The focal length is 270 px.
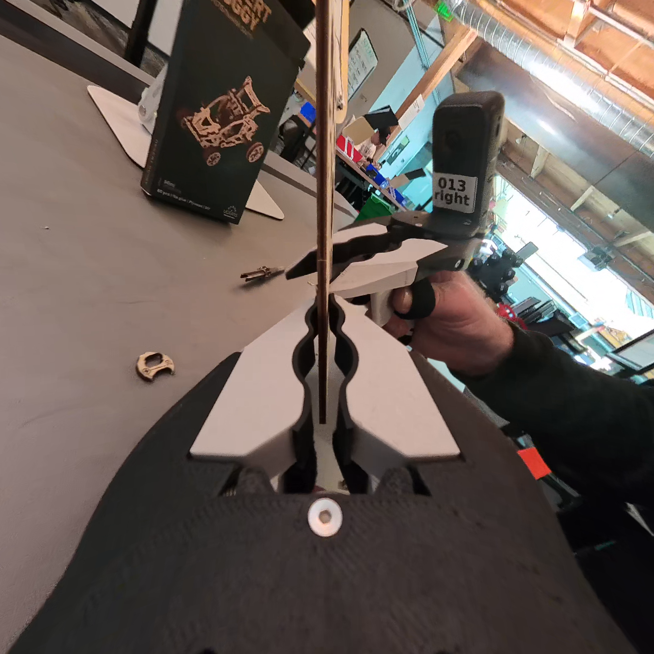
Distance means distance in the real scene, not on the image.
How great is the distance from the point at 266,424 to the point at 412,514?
0.125 ft

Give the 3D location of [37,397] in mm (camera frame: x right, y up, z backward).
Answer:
(-120, -29, -114)

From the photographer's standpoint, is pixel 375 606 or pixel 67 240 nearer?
pixel 375 606

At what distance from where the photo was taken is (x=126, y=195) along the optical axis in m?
0.23

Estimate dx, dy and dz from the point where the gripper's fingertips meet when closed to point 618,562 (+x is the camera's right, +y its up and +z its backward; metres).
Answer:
(0.226, -0.199, -0.062)

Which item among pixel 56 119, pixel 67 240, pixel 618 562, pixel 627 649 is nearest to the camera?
pixel 627 649

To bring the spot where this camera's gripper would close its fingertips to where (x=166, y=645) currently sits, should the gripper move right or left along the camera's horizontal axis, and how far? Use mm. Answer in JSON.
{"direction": "left", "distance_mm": 22}

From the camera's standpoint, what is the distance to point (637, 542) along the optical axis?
22.2cm

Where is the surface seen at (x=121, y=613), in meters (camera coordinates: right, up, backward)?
(-0.029, -0.041, -0.039)

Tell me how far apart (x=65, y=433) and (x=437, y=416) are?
0.470ft

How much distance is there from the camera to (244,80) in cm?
23.5

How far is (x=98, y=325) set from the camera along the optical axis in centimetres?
14.9

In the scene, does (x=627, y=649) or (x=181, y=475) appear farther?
(x=181, y=475)

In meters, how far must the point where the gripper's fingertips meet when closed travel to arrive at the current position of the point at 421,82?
5.31

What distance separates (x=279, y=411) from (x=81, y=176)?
0.27 meters

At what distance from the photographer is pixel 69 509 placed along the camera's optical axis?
10.0 cm

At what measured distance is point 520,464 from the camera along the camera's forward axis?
2.42 inches

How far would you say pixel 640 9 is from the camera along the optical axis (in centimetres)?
270.5

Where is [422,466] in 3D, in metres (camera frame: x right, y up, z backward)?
(0.021, -0.031, -0.061)

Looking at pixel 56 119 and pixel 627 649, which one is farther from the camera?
pixel 56 119

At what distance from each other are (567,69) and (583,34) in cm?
56.8

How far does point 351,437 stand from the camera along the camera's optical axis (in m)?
0.07

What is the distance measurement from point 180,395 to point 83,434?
0.143ft

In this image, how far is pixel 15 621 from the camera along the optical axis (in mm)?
79

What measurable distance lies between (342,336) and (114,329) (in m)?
0.13

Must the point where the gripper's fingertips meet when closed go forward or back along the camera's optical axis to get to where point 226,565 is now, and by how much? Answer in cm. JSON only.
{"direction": "back", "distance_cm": 10.8}

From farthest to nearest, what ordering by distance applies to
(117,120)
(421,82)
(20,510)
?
1. (421,82)
2. (117,120)
3. (20,510)
